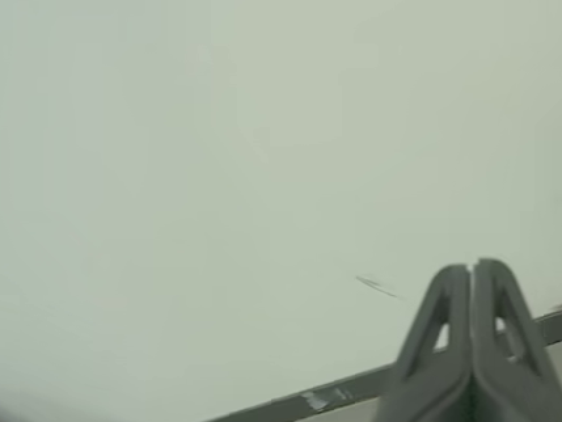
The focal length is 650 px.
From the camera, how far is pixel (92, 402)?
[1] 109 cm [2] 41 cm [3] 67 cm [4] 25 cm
[1] 109 cm
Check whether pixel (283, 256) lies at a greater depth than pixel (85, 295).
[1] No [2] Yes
[1] No
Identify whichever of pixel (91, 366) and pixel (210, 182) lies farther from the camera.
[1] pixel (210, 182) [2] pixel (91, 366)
[2] pixel (91, 366)
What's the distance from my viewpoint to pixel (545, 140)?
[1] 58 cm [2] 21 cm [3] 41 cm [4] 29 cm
[1] 58 cm
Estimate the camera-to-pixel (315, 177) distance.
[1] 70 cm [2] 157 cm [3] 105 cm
[1] 70 cm
